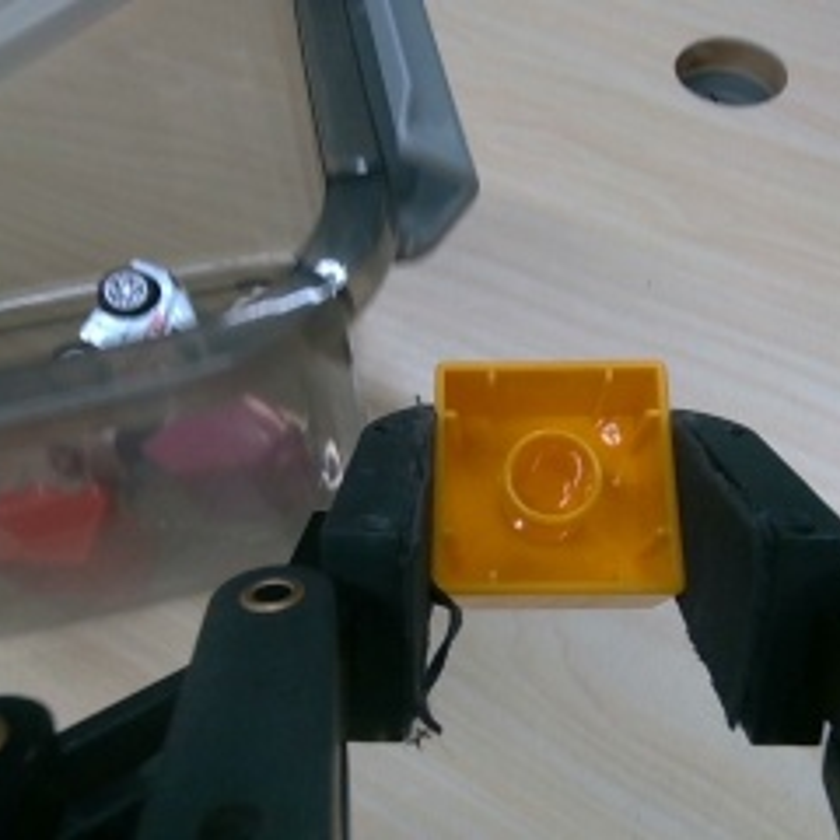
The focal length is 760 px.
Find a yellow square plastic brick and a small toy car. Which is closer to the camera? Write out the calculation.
Yellow square plastic brick: pixel (554, 481), depth ≈ 10.5 cm
Small toy car: pixel (145, 306), depth ≈ 21.9 cm
Compare the depths: 10.5 < 21.9
Closer to the camera: yellow square plastic brick
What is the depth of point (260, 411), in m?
0.140
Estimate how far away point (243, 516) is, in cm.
18.1
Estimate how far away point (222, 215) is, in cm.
30.0
